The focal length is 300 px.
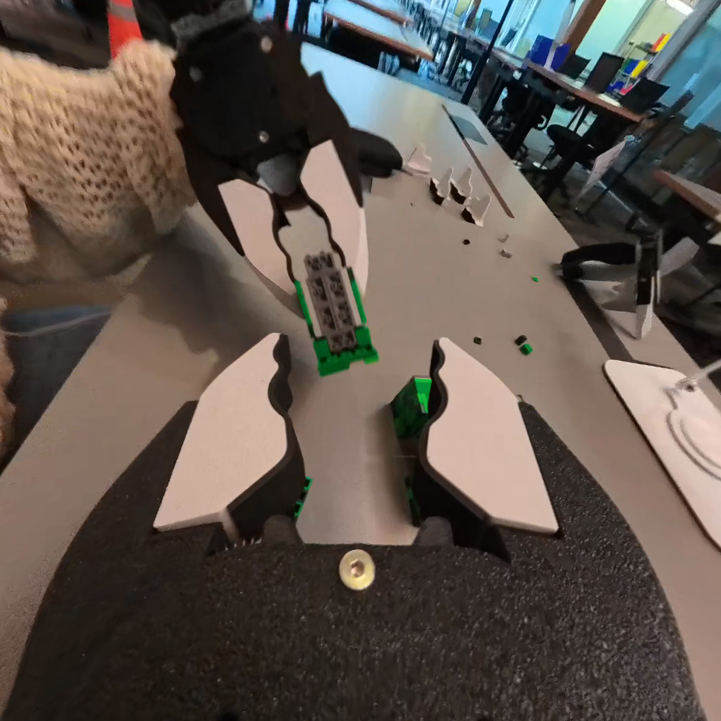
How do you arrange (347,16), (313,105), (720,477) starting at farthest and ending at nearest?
(347,16)
(720,477)
(313,105)

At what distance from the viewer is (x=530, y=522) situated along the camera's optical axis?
0.060 meters

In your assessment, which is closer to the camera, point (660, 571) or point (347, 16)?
point (660, 571)

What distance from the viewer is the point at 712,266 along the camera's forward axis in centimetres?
234.7

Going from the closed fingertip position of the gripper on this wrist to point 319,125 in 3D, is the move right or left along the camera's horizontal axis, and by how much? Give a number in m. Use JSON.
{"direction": "left", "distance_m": 0.024}

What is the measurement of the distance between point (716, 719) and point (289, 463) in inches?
13.79

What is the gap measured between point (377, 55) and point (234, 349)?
2.756 meters

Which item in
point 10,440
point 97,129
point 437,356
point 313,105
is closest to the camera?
point 437,356

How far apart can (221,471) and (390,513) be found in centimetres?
17.8

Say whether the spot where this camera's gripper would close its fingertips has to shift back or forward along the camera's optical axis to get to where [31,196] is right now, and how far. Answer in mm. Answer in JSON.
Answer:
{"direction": "forward", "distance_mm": 93}

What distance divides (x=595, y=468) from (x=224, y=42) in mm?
424

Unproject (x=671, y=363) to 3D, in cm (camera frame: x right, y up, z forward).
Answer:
(46.5, -0.4, 45.3)

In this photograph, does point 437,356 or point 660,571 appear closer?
point 437,356

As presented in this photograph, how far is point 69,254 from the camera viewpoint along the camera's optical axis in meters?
0.280

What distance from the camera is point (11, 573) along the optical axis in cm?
14.9

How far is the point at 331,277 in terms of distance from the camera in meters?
0.166

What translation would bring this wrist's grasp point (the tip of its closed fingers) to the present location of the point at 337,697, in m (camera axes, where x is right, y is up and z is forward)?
(-0.003, -0.052, -0.106)

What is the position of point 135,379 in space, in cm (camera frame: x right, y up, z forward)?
(-16.4, -1.4, 22.1)

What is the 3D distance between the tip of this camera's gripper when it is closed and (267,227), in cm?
10.1

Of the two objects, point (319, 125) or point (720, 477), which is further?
point (720, 477)

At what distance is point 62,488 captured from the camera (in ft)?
0.569

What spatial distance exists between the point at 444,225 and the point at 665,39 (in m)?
6.432

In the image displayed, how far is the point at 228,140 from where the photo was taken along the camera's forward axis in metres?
0.168

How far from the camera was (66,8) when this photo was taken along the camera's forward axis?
8.448 ft

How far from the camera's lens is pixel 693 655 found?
0.712 ft

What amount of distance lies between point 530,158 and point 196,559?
5137 mm

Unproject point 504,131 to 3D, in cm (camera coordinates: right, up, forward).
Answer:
(178.6, 284.4, 375.2)
